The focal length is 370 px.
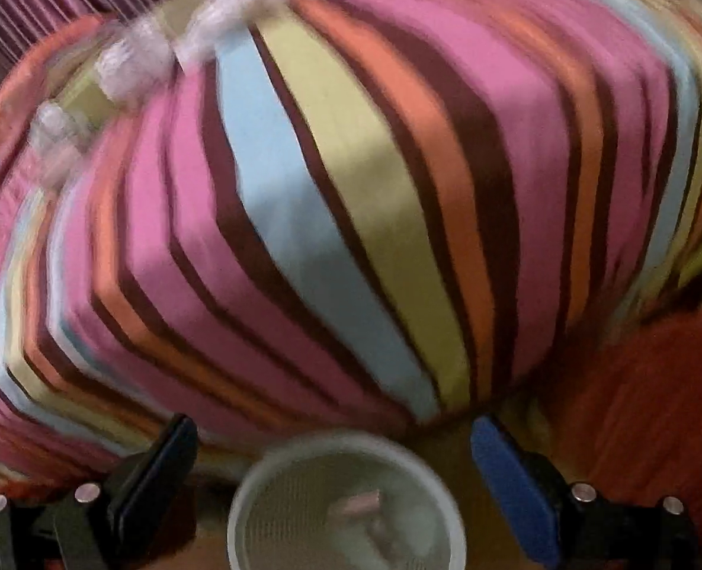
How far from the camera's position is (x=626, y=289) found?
256mm

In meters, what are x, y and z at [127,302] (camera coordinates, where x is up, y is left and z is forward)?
(-0.007, 0.117, 0.164)

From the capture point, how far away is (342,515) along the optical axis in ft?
1.45

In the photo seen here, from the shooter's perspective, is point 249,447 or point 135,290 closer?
point 135,290

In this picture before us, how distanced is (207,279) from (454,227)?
0.12 m

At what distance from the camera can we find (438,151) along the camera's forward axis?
0.14 metres

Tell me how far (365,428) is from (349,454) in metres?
0.07

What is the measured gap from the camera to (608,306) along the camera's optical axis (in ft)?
0.88

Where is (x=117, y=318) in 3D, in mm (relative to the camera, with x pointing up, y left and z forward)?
(-16, 127, 168)

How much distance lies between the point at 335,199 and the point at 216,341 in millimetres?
101

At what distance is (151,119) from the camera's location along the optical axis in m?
0.22

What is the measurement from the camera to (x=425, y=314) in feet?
0.69

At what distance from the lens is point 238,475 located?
1.471 ft

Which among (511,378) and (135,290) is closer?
(135,290)

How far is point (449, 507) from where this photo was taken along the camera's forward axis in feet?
0.91

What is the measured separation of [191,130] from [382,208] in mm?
127

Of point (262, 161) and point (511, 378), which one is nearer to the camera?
point (262, 161)
